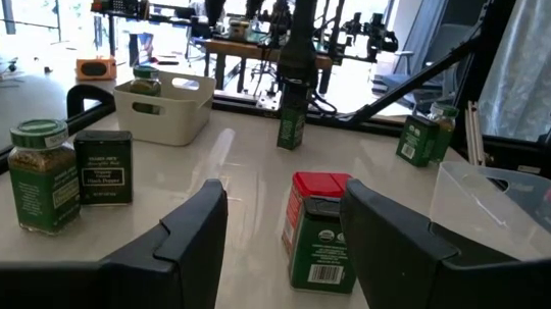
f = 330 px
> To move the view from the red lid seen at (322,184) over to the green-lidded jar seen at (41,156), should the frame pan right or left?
left
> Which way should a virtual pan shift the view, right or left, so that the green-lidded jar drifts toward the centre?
left
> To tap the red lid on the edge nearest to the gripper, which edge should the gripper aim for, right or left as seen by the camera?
left
